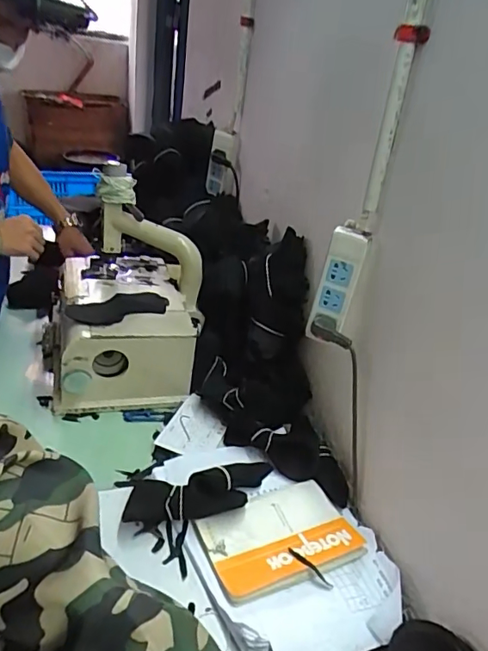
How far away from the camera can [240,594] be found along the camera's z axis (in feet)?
2.01

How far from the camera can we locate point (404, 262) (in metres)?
0.89

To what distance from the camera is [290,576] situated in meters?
0.64

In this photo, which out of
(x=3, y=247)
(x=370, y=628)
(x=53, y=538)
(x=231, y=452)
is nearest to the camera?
(x=53, y=538)

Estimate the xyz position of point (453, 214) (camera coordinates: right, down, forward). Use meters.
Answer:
(0.326, -0.172, 0.791)

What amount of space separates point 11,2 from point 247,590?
848mm

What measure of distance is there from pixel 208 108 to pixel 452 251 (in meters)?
0.96

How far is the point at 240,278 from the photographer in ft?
3.22

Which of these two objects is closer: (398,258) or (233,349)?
(398,258)

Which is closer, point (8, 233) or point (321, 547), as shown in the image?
point (321, 547)

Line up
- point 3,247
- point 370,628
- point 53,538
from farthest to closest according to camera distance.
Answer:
point 3,247 → point 370,628 → point 53,538

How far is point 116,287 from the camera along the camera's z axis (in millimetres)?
1005

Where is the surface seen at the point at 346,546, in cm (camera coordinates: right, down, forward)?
(13.7, 29.4, 67.8)

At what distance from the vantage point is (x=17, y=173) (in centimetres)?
120.8

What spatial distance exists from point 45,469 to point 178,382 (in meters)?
0.58

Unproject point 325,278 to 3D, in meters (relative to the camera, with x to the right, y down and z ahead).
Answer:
(0.116, -0.067, 0.722)

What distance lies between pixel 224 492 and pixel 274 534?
0.293 ft

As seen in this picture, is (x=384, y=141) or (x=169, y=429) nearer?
(x=384, y=141)

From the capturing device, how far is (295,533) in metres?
0.70

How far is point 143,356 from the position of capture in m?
0.89

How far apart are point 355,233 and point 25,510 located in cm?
52.5

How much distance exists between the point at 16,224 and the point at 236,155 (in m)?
0.58

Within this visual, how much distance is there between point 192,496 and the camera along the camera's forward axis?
714mm
